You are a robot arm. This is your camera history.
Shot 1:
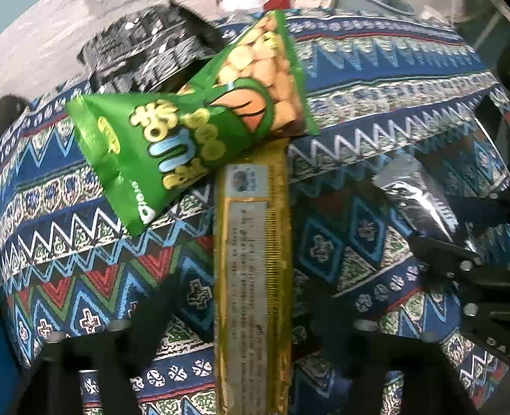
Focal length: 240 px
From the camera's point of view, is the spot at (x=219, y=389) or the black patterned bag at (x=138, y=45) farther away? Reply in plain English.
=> The black patterned bag at (x=138, y=45) is further.
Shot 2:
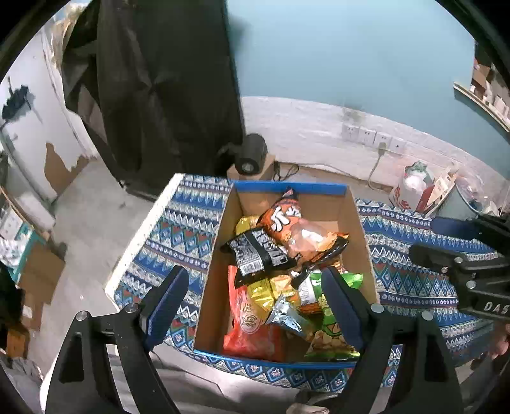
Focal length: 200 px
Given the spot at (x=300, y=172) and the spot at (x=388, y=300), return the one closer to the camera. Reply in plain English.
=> The spot at (x=388, y=300) is nearer the lens.
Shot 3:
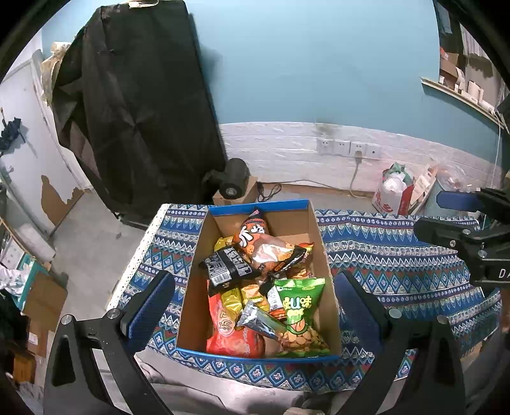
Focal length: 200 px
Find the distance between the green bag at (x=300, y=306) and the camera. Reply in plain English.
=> 26.4 cm.
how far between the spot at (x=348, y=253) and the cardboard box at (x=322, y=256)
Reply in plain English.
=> Estimated: 12.5 cm.
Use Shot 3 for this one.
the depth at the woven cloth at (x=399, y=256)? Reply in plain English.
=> 38.0 cm or so.
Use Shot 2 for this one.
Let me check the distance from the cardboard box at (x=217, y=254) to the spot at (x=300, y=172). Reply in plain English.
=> 89.8 cm or so.
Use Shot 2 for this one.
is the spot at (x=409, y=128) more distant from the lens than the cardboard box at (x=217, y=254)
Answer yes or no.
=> yes
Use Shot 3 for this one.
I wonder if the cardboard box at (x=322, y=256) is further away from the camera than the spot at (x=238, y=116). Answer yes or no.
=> no
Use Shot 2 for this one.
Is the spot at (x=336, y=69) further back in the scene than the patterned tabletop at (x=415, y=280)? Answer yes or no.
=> yes
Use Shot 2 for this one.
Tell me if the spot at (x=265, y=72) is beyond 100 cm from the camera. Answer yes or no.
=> no
